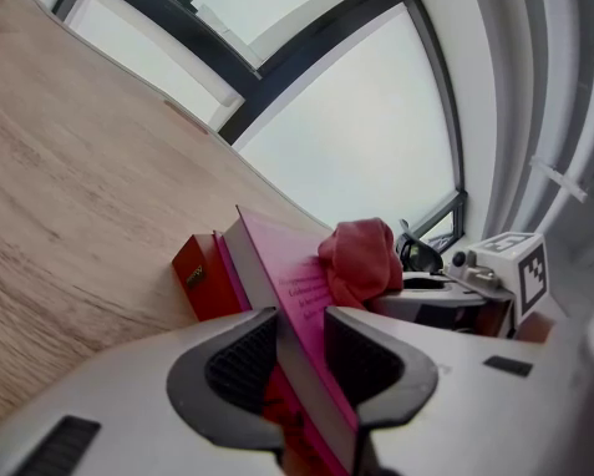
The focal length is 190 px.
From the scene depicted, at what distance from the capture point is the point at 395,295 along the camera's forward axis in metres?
0.143

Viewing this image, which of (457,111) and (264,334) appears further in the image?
(457,111)

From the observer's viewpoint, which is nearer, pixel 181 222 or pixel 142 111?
pixel 181 222

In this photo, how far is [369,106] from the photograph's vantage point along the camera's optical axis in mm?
766

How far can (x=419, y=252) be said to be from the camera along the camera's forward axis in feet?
2.390

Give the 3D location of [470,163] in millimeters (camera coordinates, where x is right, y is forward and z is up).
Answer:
(1328, 1060, 530)

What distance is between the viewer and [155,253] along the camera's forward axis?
0.120m

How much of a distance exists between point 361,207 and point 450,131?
0.836m

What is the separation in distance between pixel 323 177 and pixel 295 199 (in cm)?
20.0

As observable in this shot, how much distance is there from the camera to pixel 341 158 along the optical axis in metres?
0.938

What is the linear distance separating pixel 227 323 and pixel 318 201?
105.8 cm

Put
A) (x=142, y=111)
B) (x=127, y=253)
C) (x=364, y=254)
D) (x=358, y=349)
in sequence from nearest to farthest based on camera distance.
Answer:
(x=358, y=349)
(x=127, y=253)
(x=364, y=254)
(x=142, y=111)

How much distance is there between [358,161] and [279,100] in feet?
1.792

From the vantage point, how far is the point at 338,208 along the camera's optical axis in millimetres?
1178

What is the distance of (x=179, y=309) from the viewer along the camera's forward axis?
0.366 ft

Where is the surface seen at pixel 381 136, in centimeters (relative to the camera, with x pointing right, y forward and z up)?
(47.2, 89.5, 55.4)

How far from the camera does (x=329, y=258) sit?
169 millimetres

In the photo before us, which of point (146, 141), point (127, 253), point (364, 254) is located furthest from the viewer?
point (146, 141)

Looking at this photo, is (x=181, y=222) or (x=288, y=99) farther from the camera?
(x=288, y=99)

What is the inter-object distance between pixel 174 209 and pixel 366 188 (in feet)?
3.768

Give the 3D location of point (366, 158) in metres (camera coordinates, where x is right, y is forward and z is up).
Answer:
(0.400, 0.974, 0.446)

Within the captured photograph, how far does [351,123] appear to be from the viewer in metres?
0.814

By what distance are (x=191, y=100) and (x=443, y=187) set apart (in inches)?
72.88
